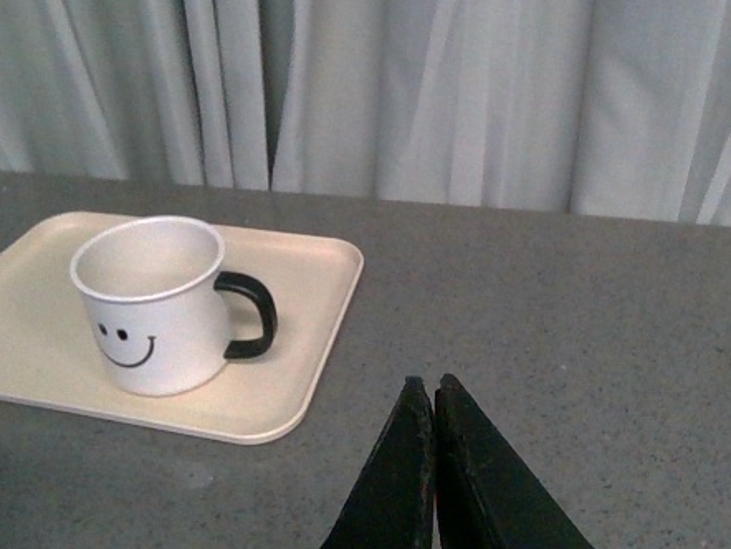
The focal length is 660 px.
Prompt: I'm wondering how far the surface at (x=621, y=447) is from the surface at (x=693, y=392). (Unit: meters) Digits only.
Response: 0.078

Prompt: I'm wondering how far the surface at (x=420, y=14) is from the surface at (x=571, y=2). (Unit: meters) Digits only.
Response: 0.128

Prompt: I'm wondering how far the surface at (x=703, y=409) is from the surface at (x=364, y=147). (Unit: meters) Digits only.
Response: 0.378

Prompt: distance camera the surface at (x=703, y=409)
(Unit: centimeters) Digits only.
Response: 42.2

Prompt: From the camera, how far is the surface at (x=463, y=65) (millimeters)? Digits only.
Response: 552

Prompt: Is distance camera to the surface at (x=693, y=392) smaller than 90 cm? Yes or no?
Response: Yes.

